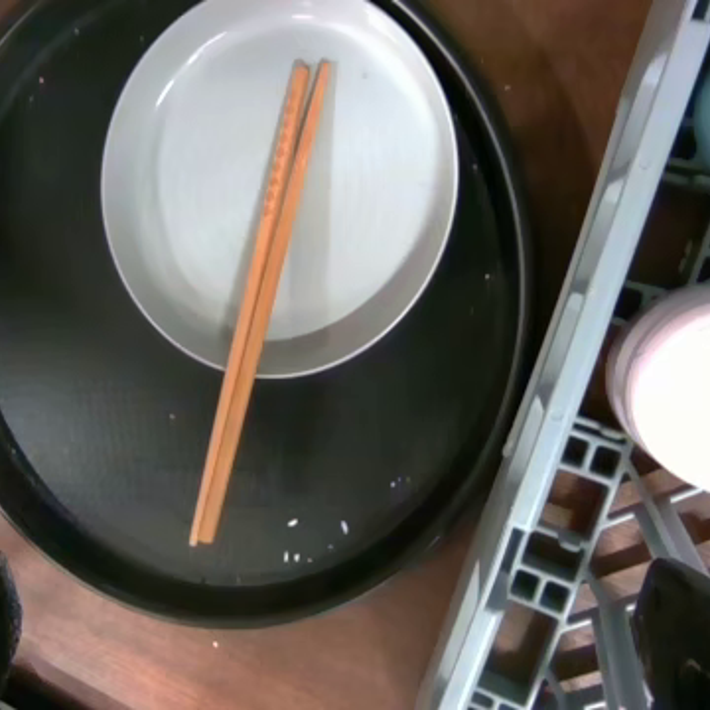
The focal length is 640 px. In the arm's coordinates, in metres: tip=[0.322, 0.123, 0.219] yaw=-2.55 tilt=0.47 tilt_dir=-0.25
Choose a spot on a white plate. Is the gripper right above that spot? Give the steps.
White plate: pixel (194, 127)
Where the gripper would land: (469, 388)
Offset right in the image ~ -0.144 m
Offset up in the image ~ 0.133 m
Image right, in the arm's axes = (cos(yaw), sin(yaw)) = (cos(-2.55), sin(-2.55)) = (-0.830, -0.558)
Image up, in the arm's axes = (-sin(yaw), cos(yaw)) = (0.558, -0.830)
Move = offset right * image right + offset up * image up = -0.144 * (-0.830, -0.558) + 0.133 * (0.558, -0.830) = (0.194, -0.030) m
Target = tip + move = (0.322, 0.123) + (0.194, -0.030) = (0.516, 0.093) m
Length of the move = sqrt(0.194**2 + (-0.030)**2) = 0.196 m
Lined up (within 0.02 m)? 0.196 >= 0.02, so no
